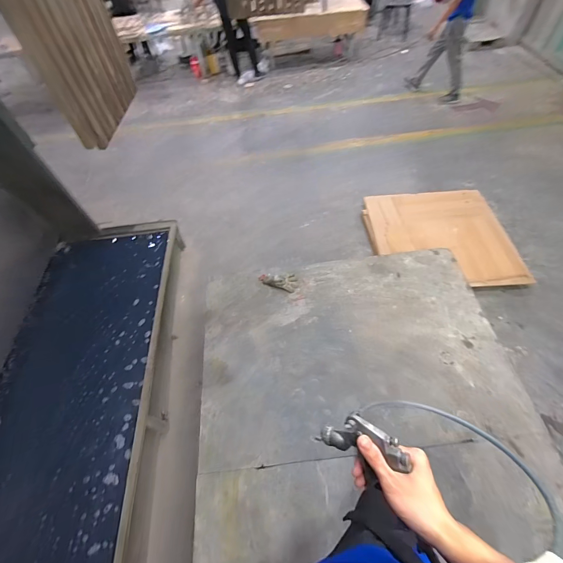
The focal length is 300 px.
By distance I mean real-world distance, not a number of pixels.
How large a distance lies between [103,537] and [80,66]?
205.3 centimetres

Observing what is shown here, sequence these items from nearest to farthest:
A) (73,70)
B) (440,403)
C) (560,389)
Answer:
(73,70) → (440,403) → (560,389)

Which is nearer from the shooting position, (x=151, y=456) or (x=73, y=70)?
(x=73, y=70)

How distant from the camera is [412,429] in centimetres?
127.8

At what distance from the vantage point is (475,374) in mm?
1414

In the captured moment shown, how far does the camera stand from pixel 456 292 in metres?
1.699

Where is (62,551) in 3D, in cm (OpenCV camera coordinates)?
(-101.5, 125.3, 137.2)

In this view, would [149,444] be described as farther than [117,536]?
Yes

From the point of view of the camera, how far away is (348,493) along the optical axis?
1.176m

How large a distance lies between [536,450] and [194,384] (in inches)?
75.94

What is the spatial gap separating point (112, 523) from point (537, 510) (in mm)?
1818

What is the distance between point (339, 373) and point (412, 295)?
2.121ft

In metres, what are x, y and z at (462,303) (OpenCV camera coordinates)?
(1.006, 0.123, 1.646)

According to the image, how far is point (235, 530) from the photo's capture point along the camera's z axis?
1144mm

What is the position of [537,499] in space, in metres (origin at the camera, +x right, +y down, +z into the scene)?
(0.994, 0.846, 1.148)

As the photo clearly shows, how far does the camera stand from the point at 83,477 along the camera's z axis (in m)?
1.530

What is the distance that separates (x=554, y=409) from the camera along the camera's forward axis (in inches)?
77.69

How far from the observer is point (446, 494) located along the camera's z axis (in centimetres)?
117.6

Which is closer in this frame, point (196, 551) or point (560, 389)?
point (196, 551)

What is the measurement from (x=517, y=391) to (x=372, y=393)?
0.714 m

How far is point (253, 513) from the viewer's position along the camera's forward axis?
1171 millimetres

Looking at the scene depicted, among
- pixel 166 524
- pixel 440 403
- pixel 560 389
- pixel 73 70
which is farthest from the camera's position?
pixel 560 389

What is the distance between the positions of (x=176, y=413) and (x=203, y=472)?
879mm
